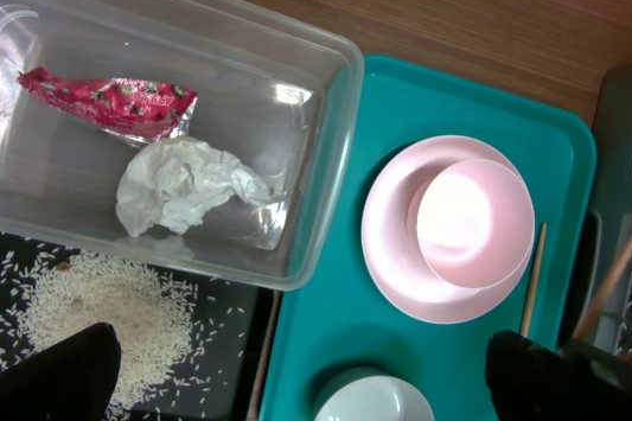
<question>Tell me the width of the red wrapper in the real world.</question>
<answer>It measures about 4.1 centimetres.</answer>
<question>Is the white napkin farther from the camera than the pale pink plate seen at (439, 303), or is it the other way around?</question>
<answer>The pale pink plate is the farther one.</answer>
